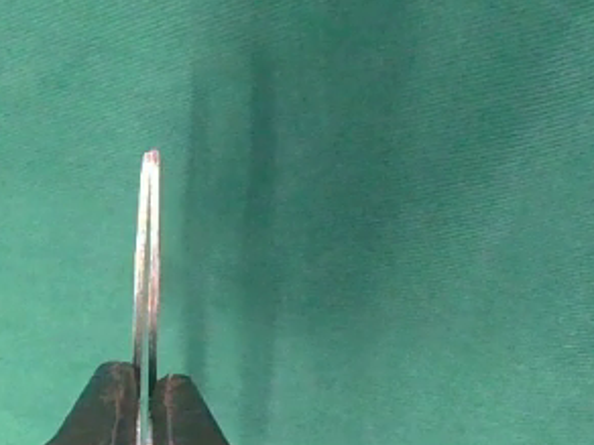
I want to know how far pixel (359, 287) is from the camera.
roughly 0.156 meters

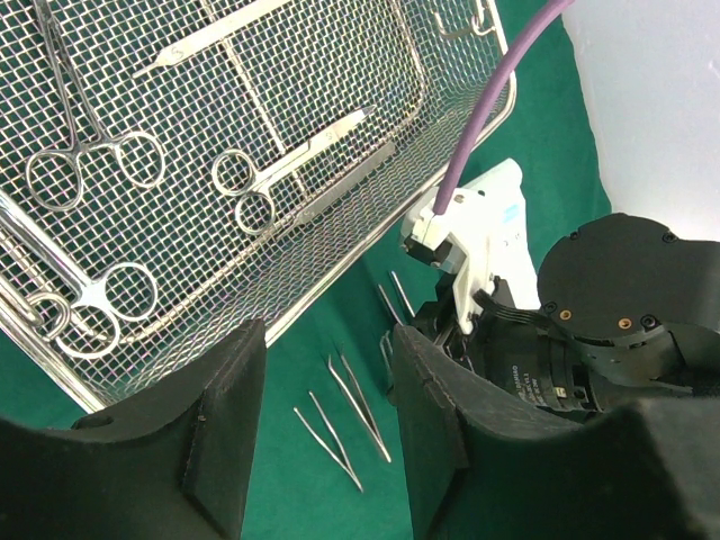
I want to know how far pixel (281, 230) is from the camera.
roughly 0.308 meters

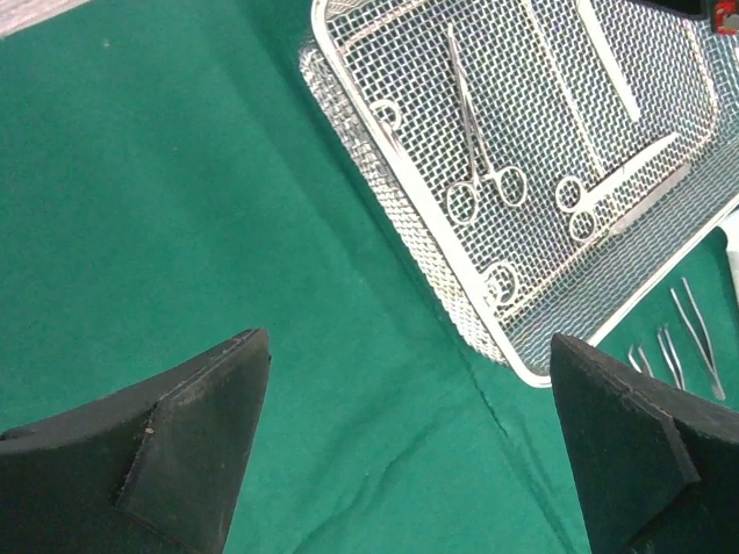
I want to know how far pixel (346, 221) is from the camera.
roughly 0.310 meters

